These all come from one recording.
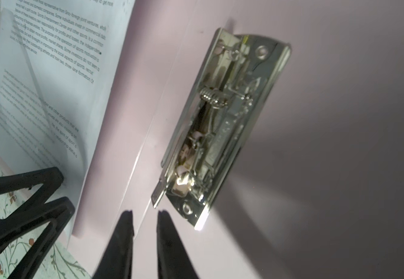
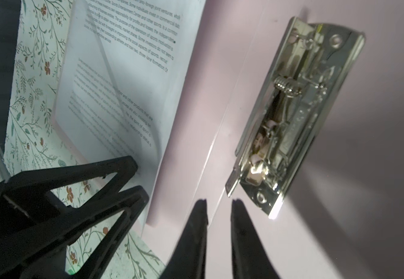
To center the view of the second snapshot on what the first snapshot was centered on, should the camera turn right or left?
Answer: right
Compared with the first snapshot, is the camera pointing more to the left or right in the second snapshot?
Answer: left
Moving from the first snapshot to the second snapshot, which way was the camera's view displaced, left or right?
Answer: left
